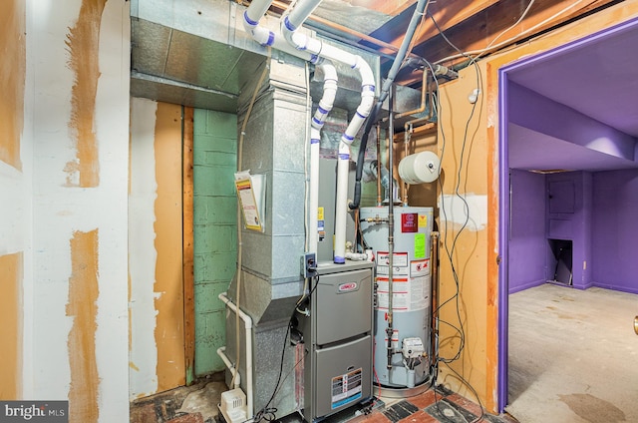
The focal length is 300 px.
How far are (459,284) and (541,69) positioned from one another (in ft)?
5.35

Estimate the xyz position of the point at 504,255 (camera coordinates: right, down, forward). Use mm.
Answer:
(1274, 304, 2059)

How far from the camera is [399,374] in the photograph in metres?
2.23

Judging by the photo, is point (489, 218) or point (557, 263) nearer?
point (489, 218)

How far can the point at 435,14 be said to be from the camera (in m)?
2.05

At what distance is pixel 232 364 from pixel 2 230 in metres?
1.54

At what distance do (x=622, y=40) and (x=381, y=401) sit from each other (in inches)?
108

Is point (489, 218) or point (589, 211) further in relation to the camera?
point (589, 211)

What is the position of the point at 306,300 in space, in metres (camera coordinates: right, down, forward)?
(-0.08, 0.57, 1.93)

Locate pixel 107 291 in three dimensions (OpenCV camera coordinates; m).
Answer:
(-1.01, 0.38, 1.43)

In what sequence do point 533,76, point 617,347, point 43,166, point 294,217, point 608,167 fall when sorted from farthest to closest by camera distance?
1. point 608,167
2. point 617,347
3. point 533,76
4. point 294,217
5. point 43,166

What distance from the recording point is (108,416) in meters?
1.43

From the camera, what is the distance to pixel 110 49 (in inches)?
56.4

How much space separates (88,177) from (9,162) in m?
0.30

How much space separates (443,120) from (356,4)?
1.09m

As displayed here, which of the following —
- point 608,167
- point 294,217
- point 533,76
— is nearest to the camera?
point 294,217

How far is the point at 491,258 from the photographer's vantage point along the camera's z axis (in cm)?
204

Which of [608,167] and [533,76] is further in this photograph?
[608,167]

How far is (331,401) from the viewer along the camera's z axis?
1905mm

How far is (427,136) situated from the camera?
8.83 feet

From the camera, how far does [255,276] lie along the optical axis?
194 cm

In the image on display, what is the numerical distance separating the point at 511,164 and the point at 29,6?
5.62 meters

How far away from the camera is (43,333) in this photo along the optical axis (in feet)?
4.31
